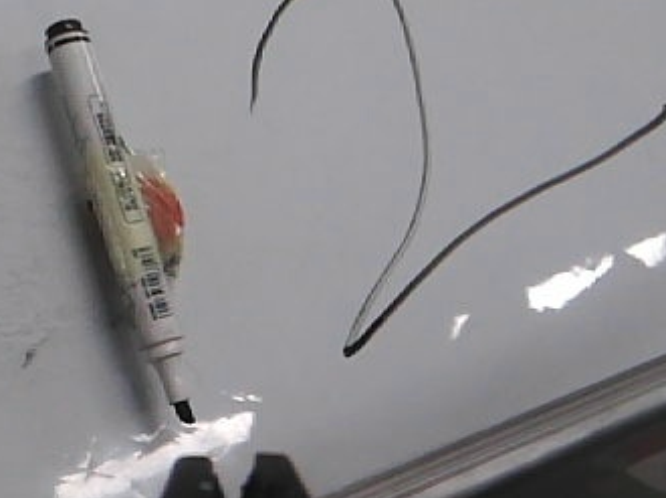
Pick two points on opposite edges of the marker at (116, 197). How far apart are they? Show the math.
Real span ≈ 13.6 cm
Endpoints: (62, 20), (185, 423)
Span in the image = √((185 - 62)² + (423 - 20)²) = 421 px
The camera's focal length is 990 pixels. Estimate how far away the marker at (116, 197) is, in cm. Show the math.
Depth = focal length × real span / span in the image = 990 × 13.6 / 421 = 32.0 cm
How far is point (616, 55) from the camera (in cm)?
43.5
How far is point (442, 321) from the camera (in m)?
0.370
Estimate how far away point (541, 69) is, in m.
0.418
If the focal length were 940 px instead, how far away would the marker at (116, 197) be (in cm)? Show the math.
Depth = focal length × real span / span in the image = 940 × 13.6 / 421 = 30.4 cm
